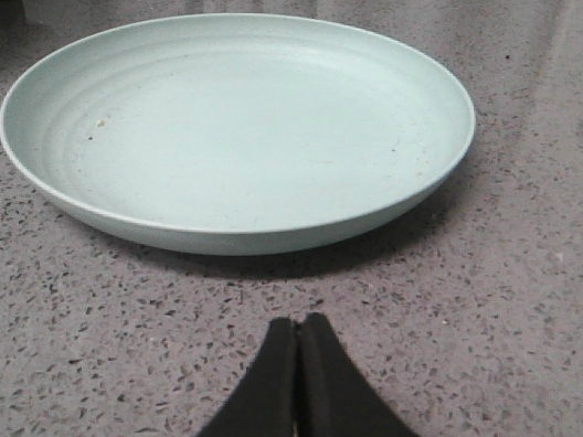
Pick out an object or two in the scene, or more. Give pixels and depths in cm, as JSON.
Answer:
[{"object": "pale green plate", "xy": [236, 121], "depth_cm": 27.2}]

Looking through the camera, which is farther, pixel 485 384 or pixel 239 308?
pixel 239 308

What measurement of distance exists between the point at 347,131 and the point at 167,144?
87 mm

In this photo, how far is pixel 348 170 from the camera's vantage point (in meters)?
0.24

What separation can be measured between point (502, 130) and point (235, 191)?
0.15m

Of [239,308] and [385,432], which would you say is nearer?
[385,432]

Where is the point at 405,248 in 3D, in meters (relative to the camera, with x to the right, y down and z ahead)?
(0.044, 0.012, 0.206)

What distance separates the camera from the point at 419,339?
17.3cm

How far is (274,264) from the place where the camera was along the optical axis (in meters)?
0.20

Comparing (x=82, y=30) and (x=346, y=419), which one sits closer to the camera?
(x=346, y=419)

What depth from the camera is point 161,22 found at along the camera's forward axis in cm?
30.8

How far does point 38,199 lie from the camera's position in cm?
22.5

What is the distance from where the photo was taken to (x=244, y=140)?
0.26 meters

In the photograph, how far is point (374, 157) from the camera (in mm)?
249

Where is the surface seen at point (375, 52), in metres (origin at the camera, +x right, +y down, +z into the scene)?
(0.047, -0.093, 0.301)

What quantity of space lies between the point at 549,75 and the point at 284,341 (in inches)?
11.99

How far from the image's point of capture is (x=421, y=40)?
37.8 centimetres

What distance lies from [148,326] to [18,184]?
0.10 meters
